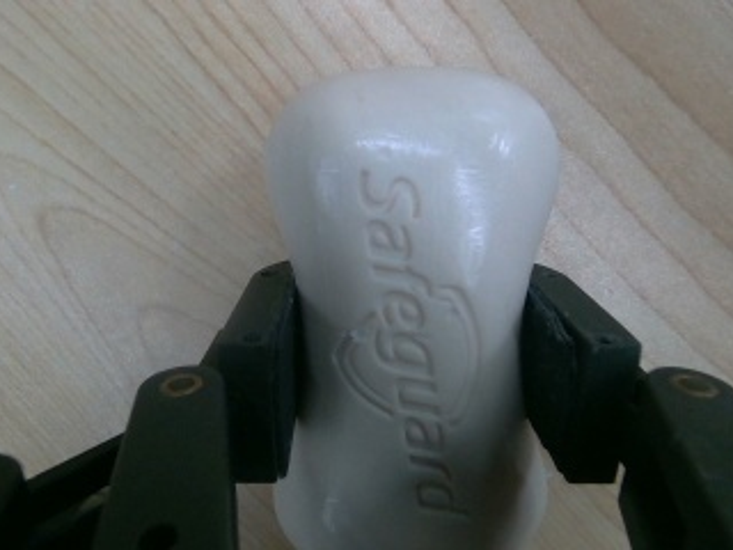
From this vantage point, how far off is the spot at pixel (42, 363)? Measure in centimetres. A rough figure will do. 11 cm.
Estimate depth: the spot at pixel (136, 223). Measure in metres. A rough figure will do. 0.11 m.
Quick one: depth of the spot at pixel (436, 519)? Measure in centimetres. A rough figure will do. 7 cm.
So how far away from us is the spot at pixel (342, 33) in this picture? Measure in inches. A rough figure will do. 4 in.
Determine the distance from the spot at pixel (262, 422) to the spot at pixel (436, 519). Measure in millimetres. 29 mm.
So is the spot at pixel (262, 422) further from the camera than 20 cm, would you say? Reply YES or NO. NO.
